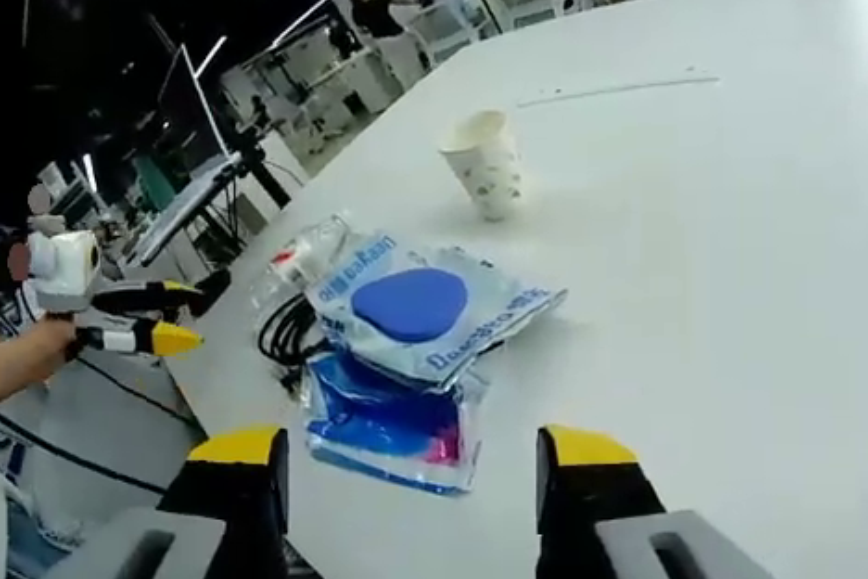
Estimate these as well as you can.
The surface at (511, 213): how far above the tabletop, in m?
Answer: 0.000 meters.
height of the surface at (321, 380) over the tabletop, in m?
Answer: 0.030 meters.
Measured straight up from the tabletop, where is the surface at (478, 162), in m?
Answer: 0.064 meters.
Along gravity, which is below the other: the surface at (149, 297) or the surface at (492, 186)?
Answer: The surface at (492, 186).
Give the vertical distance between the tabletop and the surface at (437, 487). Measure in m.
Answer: 0.000 meters.
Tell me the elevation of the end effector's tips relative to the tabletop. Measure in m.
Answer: 0.090 meters.
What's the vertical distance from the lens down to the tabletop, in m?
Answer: 0.199 meters.
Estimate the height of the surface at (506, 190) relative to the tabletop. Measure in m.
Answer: 0.028 meters.
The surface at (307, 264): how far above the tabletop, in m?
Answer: 0.034 meters.
